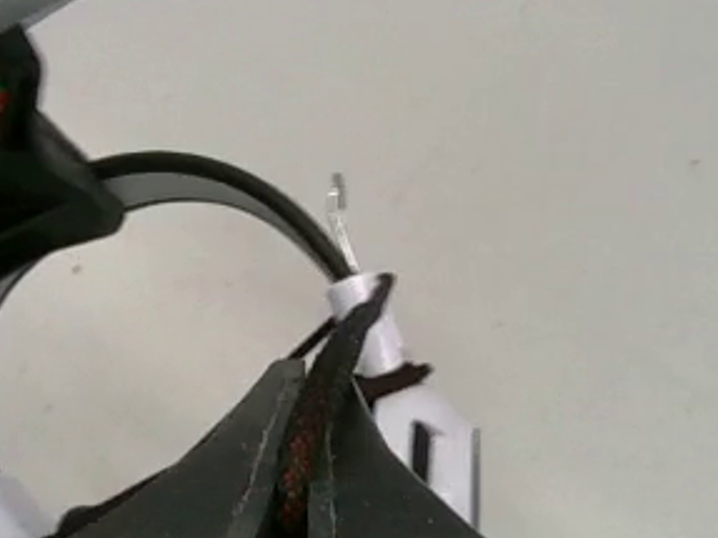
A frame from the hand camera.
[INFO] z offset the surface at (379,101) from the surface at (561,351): 5.9 inches
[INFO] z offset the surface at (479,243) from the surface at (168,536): 21.1 inches
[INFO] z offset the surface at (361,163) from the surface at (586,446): 6.0 inches
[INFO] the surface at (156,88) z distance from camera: 29.5 inches
